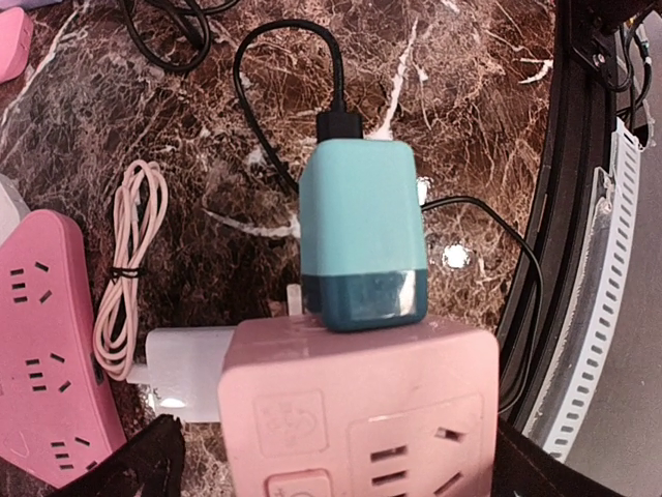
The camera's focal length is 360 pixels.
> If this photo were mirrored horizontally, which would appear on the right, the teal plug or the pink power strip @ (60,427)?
the pink power strip
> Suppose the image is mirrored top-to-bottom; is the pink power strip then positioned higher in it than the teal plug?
yes
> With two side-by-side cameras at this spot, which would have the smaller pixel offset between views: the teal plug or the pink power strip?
the pink power strip
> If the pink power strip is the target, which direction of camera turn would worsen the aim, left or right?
right
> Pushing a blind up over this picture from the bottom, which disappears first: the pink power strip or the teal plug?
the pink power strip
